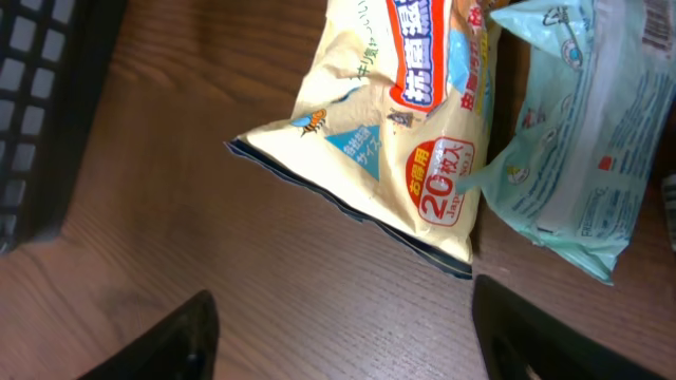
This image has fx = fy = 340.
Question: Looking through the wrist camera, do I go up or down to face the packet at (562,184) head-on?
Answer: up

Question: Given the gripper's current pointing direction, how far ahead of the fingertips is the barcode at (653,41), in cm?
Answer: 6.8

Question: What's the horizontal offset of the barcode at (653,41) from the tool tip in this view, in cm? Positive means right.
Answer: 11.9

Question: sideways offset the packet at (562,184) vs gripper
Measure in cm. Positive means right.
Answer: 8.5

Question: Give the along-axis distance from the fingertip plane to the packet at (562,184). Measure in cm.
Answer: 4.5

Question: In the wrist-mounted camera's picture, how far above or below the tool's aim does the barcode at (653,41) appear, in cm? Use signs: + is down.
Answer: -6.8

